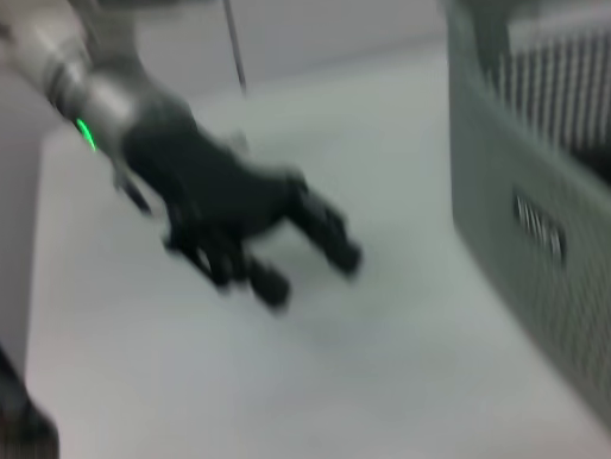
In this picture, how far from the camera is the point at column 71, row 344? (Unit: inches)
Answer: 21.6
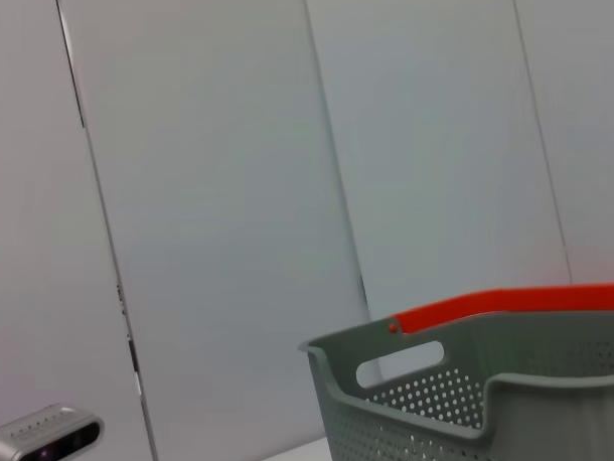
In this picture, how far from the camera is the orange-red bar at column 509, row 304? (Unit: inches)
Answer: 26.2
